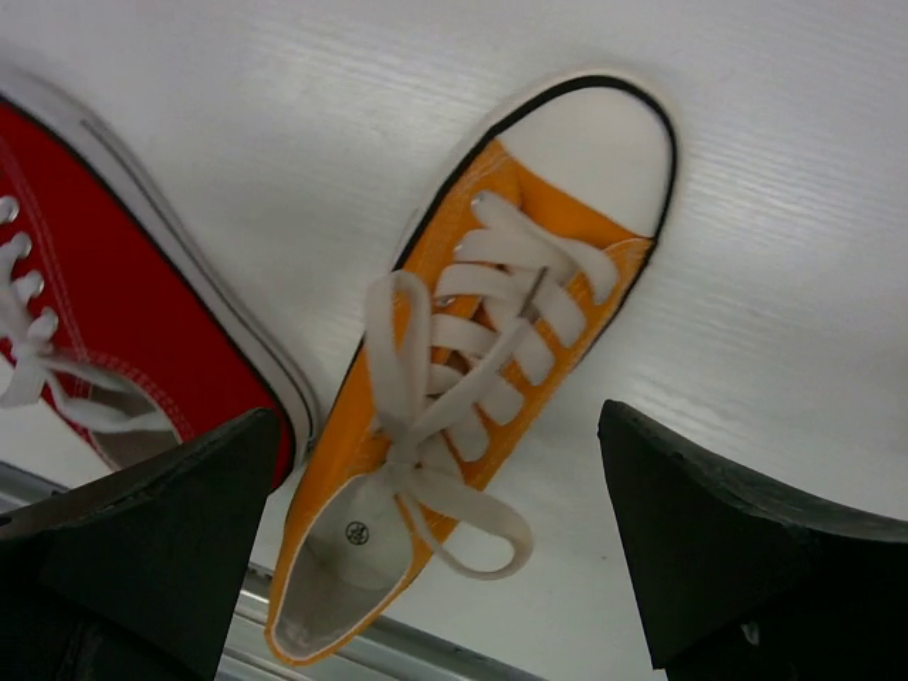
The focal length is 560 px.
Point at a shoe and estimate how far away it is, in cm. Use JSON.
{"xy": [525, 254], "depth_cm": 18.0}
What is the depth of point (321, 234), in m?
0.244
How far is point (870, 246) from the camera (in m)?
0.212
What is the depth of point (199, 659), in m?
0.103
